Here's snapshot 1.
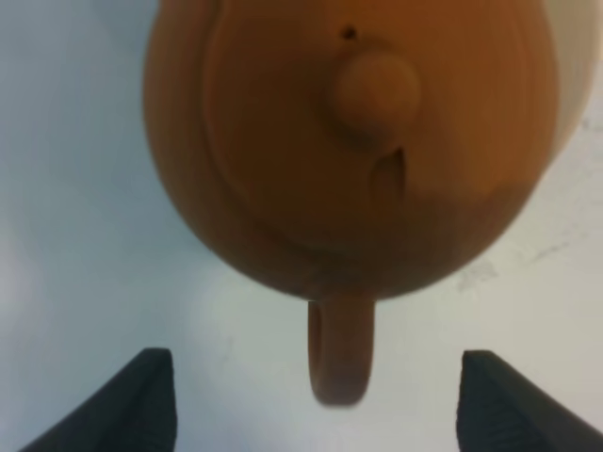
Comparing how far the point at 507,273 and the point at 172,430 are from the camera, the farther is the point at 507,273.
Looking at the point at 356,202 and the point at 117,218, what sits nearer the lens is the point at 356,202.
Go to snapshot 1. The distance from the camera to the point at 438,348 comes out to nineteen centimetres.
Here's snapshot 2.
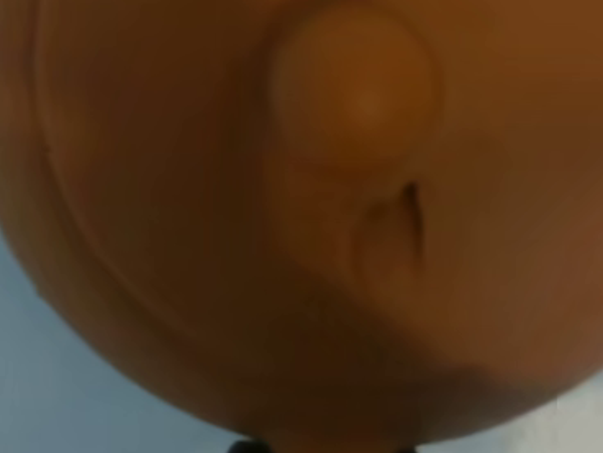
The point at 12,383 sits seventeen centimetres from the camera.
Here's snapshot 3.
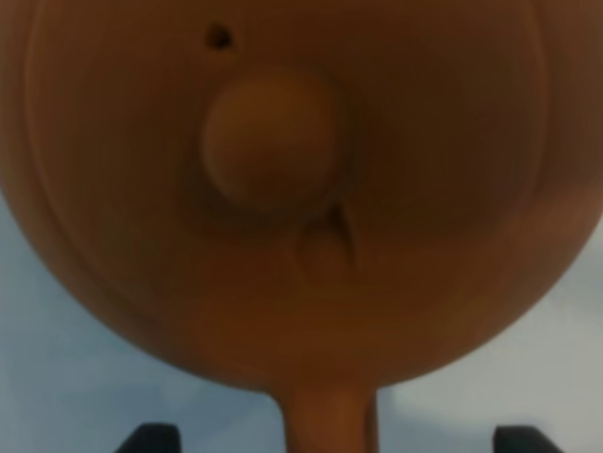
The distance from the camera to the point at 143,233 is ten centimetres.
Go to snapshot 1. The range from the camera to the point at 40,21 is seventeen centimetres.
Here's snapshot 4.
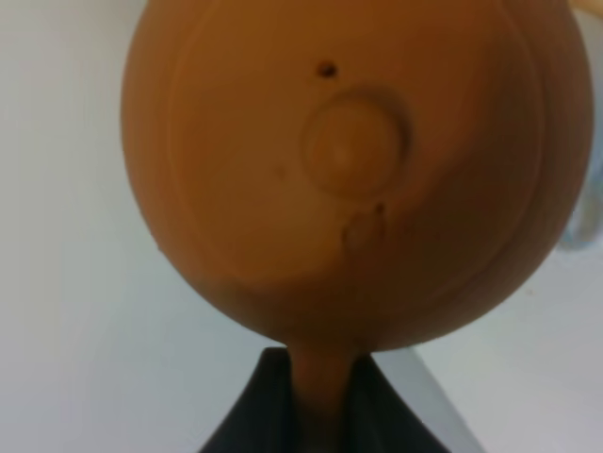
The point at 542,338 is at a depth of twenty-eight centimetres.
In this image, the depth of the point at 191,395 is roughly forty centimetres.
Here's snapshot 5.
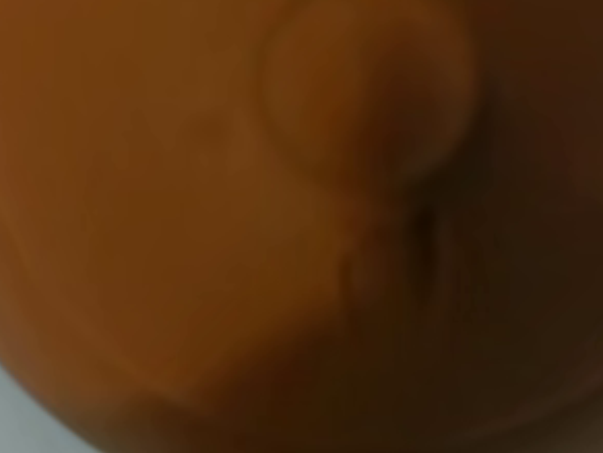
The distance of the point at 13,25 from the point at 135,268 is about two centimetres.
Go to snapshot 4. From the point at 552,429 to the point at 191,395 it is twenty-three centimetres.
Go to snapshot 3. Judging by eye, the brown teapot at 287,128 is nine centimetres from the camera.
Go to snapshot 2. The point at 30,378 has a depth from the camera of seventeen centimetres.
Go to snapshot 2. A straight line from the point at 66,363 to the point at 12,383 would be one centimetre long.
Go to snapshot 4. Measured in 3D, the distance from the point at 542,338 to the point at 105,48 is thirty-four centimetres.
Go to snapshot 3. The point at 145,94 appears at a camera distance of nine centimetres.
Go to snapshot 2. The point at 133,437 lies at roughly seventeen centimetres from the camera.
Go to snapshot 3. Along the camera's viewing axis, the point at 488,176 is nine centimetres out.
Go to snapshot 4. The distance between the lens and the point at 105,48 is forty-one centimetres.
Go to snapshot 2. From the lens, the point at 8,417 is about seventeen centimetres away.
